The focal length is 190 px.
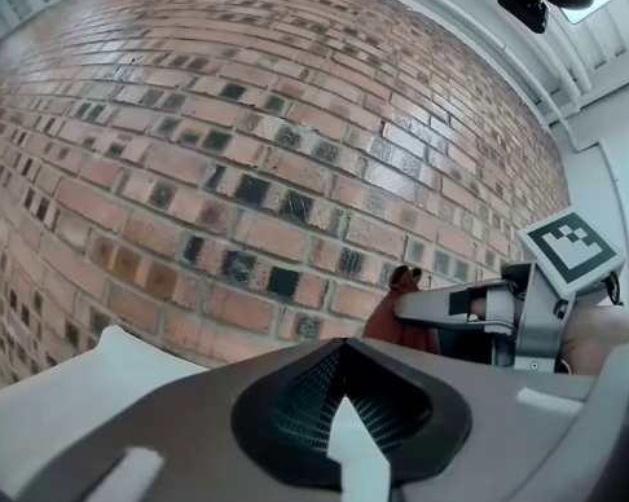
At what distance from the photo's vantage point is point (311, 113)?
34.1 cm

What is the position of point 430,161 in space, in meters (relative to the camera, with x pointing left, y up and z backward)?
(-0.265, 0.213, -0.381)

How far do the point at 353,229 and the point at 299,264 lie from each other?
112 millimetres

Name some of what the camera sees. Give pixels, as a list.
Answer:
- cloth (383, 324)

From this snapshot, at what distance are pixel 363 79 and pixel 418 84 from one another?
195 millimetres

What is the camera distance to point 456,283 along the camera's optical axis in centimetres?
36.4

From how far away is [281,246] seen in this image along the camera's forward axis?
1.014ft

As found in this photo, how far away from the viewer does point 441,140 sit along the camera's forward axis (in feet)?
1.305

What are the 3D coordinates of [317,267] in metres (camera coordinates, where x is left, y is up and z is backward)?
(-0.005, -0.026, -0.316)

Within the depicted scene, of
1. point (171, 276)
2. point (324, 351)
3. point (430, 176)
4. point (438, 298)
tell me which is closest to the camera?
point (324, 351)

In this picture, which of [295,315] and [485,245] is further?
[485,245]

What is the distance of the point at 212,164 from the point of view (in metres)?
0.302

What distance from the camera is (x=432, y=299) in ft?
0.481

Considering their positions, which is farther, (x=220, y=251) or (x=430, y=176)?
(x=430, y=176)

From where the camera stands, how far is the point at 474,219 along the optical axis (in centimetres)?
39.3

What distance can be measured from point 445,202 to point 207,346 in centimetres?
54.3

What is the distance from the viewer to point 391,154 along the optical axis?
0.363 meters

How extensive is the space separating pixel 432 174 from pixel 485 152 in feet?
0.992
